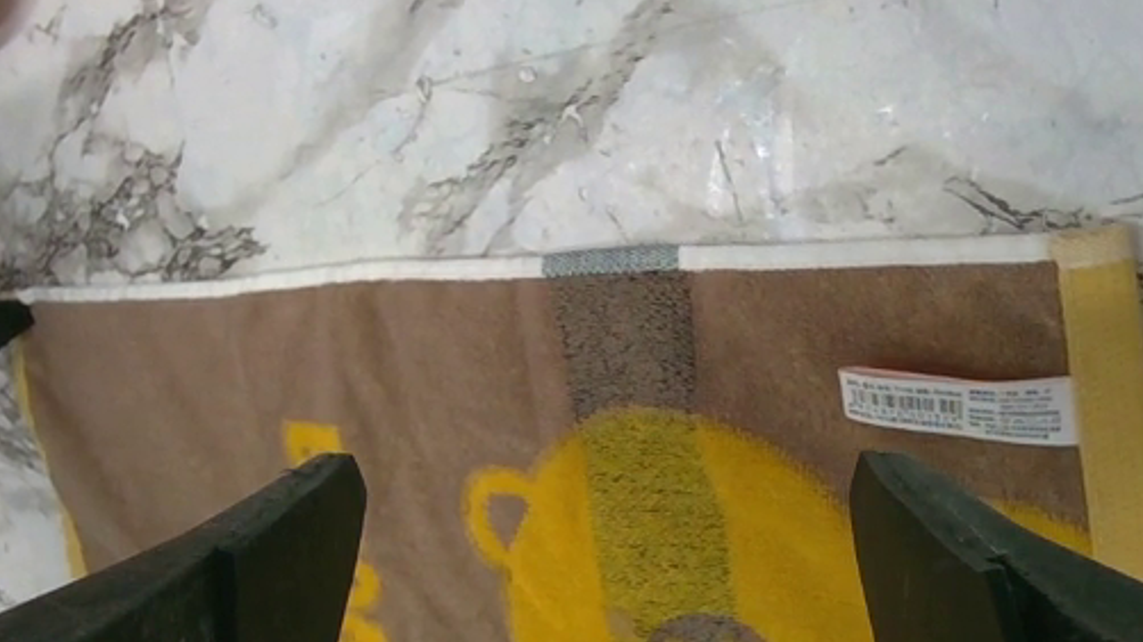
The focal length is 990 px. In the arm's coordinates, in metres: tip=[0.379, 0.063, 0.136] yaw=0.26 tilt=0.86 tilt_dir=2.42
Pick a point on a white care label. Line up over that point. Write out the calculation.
White care label: pixel (1018, 410)
Going straight down, the gripper lands at: (883, 342)
Gap right in the image ≈ 0.034 m
Gap up in the image ≈ -0.013 m
Image right, in the arm's axes = (cos(yaw), sin(yaw)) = (cos(0.26), sin(0.26)) = (0.966, 0.257)
Image up, in the arm's axes = (-sin(yaw), cos(yaw)) = (-0.257, 0.966)
Move = gap right × image right + gap up × image up = 0.034 × (0.966, 0.257) + (-0.013) × (-0.257, 0.966) = (0.036, -0.004) m
New position = tip + move = (0.379, 0.063) + (0.036, -0.004) = (0.415, 0.059) m
Distance to move = √(0.036² + (-0.004)²) = 0.036 m
Already lined up (within 0.02 m)? 0.036 ≥ 0.02, so no
